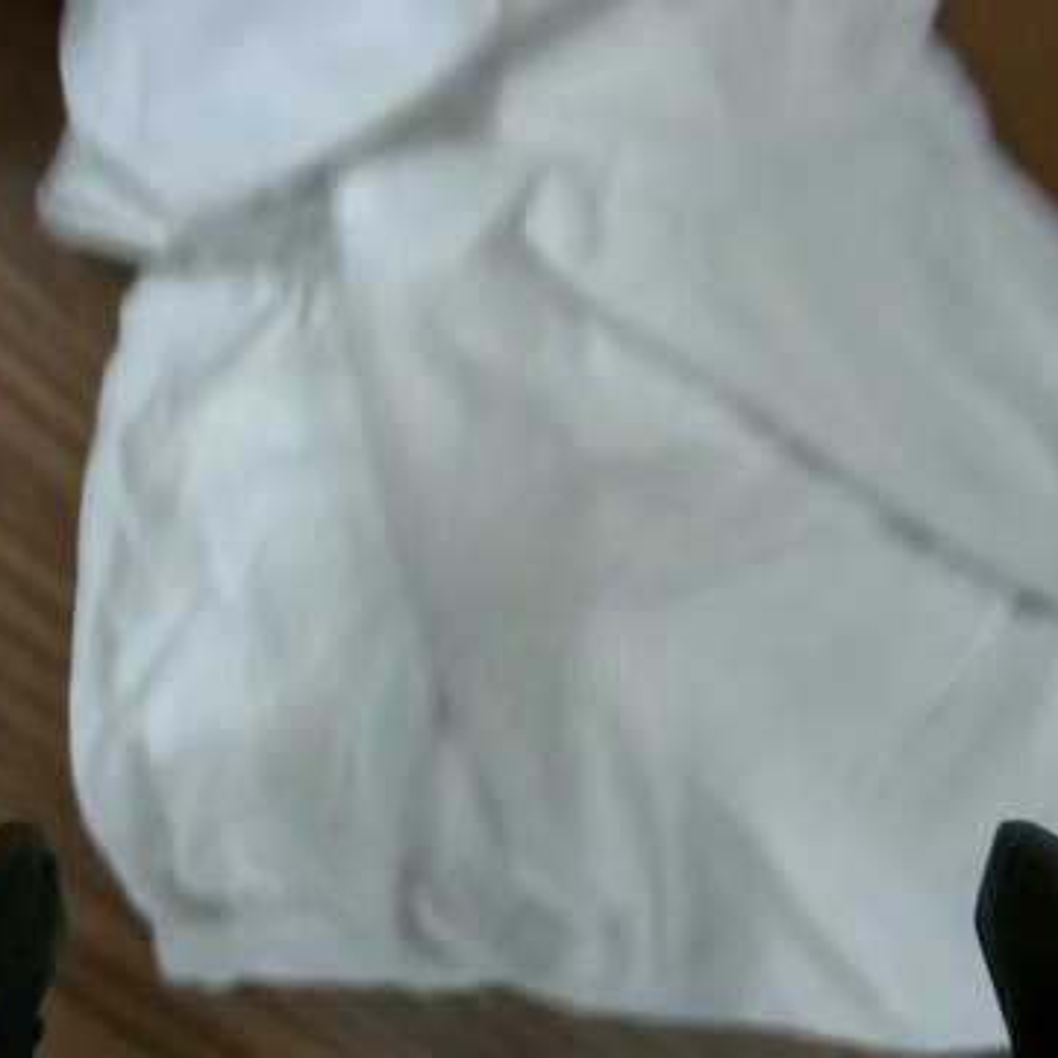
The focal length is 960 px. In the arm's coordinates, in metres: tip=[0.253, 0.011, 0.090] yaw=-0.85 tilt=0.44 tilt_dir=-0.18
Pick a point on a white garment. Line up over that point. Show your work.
White garment: at (718, 527)
Spot straight below the gripper: (338, 605)
Gap right in the picture ≈ 0.089 m
Gap up in the picture ≈ 0.011 m
Picture right, in the arm's axes = (cos(yaw), sin(yaw)) = (cos(-0.85), sin(-0.85)) = (0.660, -0.751)
Picture up, in the arm's axes = (-sin(yaw), cos(yaw)) = (0.751, 0.660)
Move = gap right * picture right + gap up * picture up = 0.089 * (0.660, -0.751) + 0.011 * (0.751, 0.660) = (0.067, -0.060) m
Target = tip + move = (0.253, 0.011) + (0.067, -0.060) = (0.320, -0.049) m
Distance to move = sqrt(0.067^2 + (-0.060)^2) = 0.090 m
Lined up before moving (within 0.02 m)? 0.090 >= 0.02, so no
